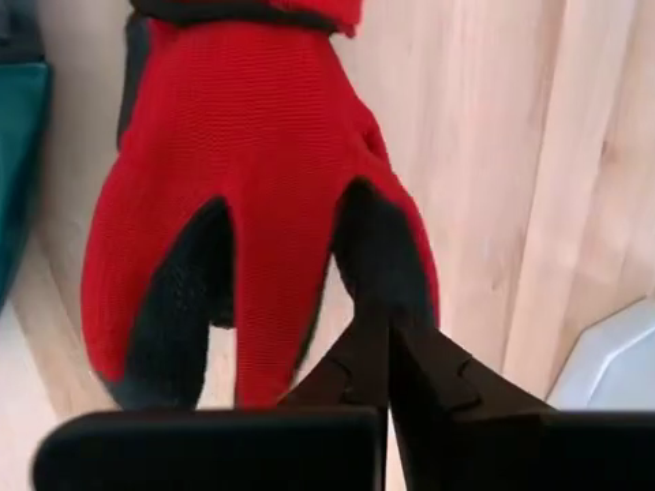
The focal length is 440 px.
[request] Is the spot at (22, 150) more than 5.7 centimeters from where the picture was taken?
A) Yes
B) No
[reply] A) Yes
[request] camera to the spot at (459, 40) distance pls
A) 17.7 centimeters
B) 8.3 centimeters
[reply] A) 17.7 centimeters
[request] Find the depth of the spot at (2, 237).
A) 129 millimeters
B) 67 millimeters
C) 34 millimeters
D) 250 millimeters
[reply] A) 129 millimeters
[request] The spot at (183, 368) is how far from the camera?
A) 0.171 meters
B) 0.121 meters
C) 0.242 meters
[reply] B) 0.121 meters
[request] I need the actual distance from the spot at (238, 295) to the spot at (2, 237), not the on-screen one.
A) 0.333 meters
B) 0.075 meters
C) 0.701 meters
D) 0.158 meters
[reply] B) 0.075 meters
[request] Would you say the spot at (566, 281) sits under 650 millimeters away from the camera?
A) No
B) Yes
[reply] B) Yes
